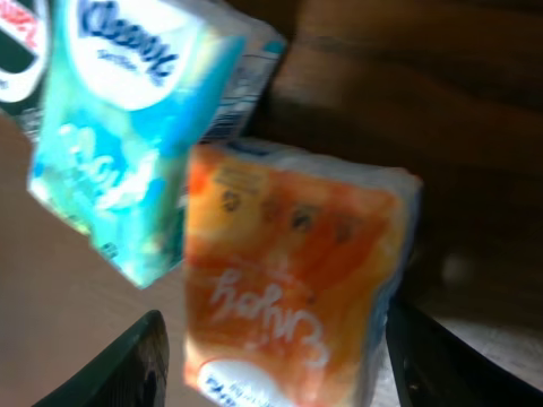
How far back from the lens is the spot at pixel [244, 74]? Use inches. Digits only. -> 3.2
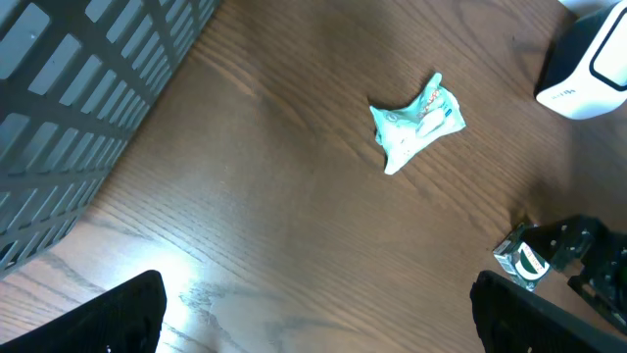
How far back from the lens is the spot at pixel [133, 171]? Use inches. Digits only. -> 12.7
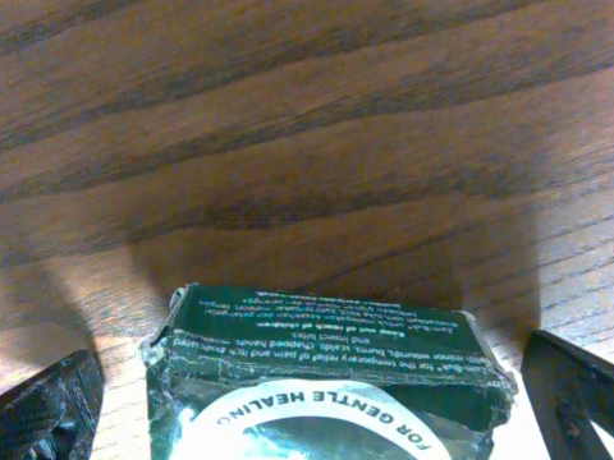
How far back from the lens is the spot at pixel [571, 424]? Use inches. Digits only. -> 3.2
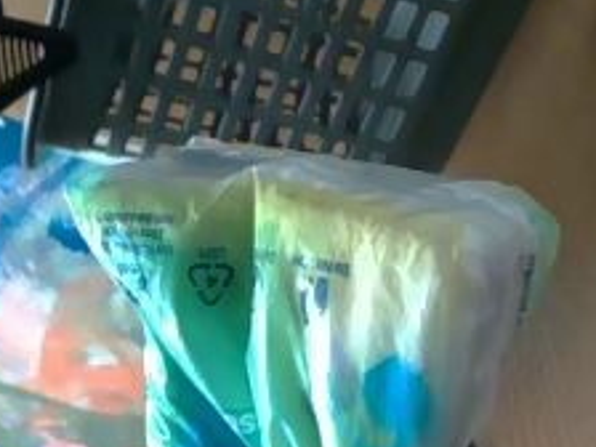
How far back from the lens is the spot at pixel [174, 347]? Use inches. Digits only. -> 3.6
